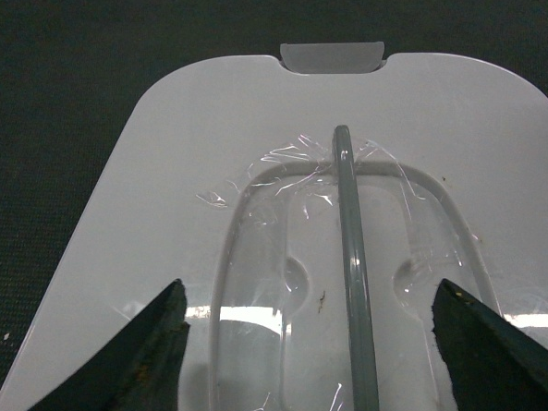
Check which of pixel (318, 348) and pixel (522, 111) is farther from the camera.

pixel (522, 111)

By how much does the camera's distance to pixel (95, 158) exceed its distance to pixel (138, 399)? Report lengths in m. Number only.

0.144

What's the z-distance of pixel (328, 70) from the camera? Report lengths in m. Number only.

0.222

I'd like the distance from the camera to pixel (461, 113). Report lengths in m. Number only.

0.179

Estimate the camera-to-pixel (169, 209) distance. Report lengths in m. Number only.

0.154

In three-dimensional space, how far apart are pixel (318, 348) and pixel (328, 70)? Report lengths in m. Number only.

0.164

